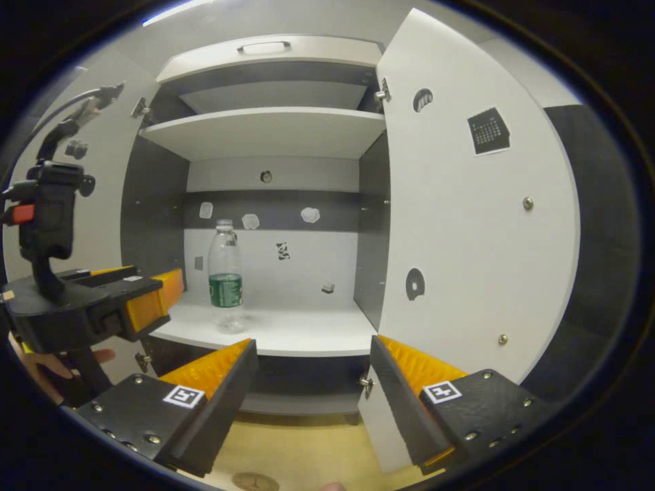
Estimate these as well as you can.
distance from camera to the spot at pixel <344, 273> in inches? Round it. Tell me briefly.
=> 23 inches.
Which has the larger depth value, the spot at pixel <428, 240> or the bottle at pixel <226, 276>? Answer in a sentence.
=> The bottle at pixel <226, 276>, it's more distant.
how far is the bottle at pixel <226, 276> from the spot at pixel <293, 213> in real life
In inches, please. Round it. Tell me briefly.
=> Estimated: 11 inches.
How far away does the spot at pixel <162, 348> sit from the point where this was shot in inches? Round it. Tell me briefly.
=> About 13 inches.
Tell me the distance from the viewpoint to the spot at pixel <293, 213>. In inches, please. Round it. Answer in a sentence.
=> It's 22 inches away.
What's the distance from my viewpoint to the spot at pixel <144, 185> in inches? Round it. Answer in a sentence.
=> The depth is 12 inches.
